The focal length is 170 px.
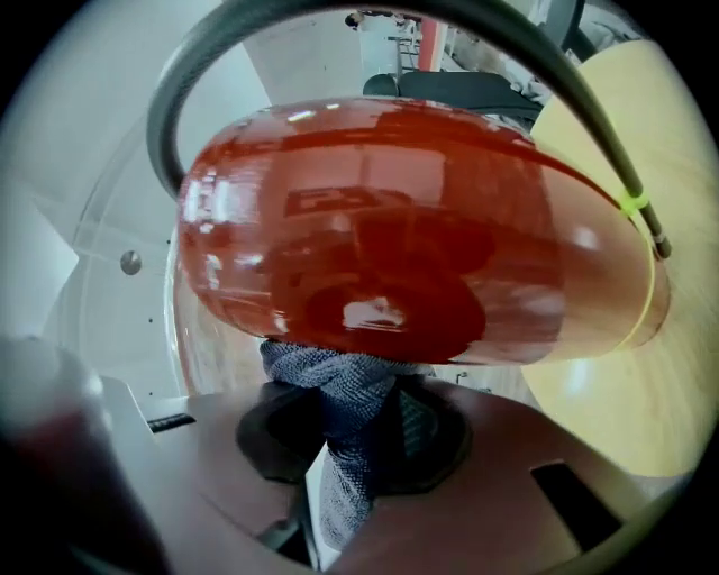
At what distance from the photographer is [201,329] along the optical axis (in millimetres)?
2302

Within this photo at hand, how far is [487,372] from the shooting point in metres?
1.105

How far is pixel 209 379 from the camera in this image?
2.344m

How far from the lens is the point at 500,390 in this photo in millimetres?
895

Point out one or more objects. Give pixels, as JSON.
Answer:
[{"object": "glossy red cylinder", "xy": [416, 225]}, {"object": "black hose", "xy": [539, 67]}, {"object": "cloth", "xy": [337, 389]}]
